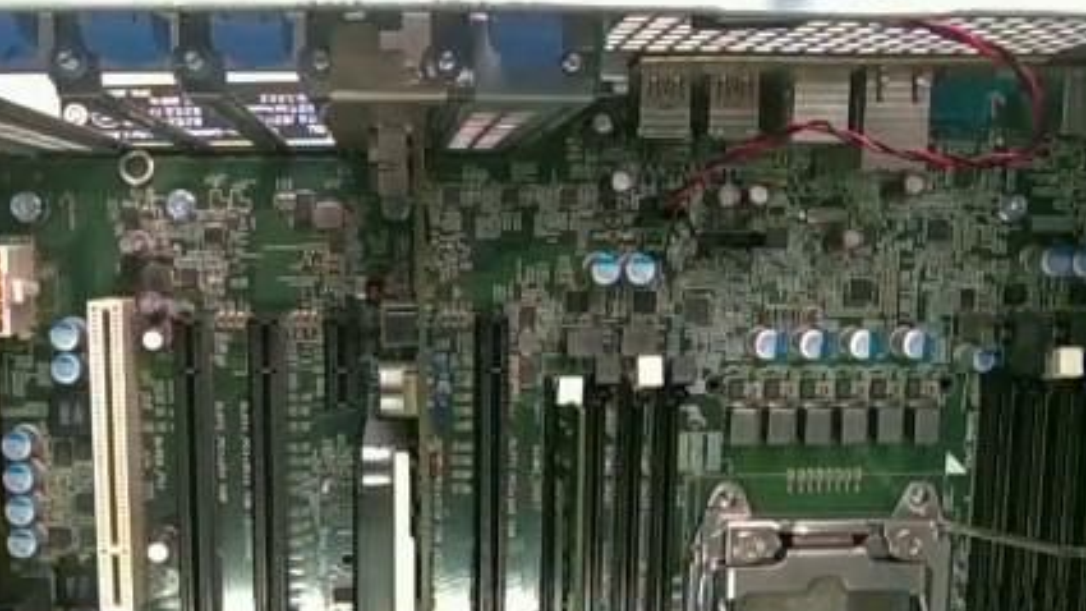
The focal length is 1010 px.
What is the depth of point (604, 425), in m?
0.277
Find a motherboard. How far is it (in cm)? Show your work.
Position in the image: (502, 417)
Endpoints: (11, 539), (974, 509)
Apparent size = √((974 − 11)² + (539 − 509)²) = 963 px
Physical size ≈ 27.1 cm
Distance = focal length × physical size / apparent size = 1010 × 27.1 / 963 = 28.4 cm
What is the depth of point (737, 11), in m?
0.125
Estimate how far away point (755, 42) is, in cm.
22.1
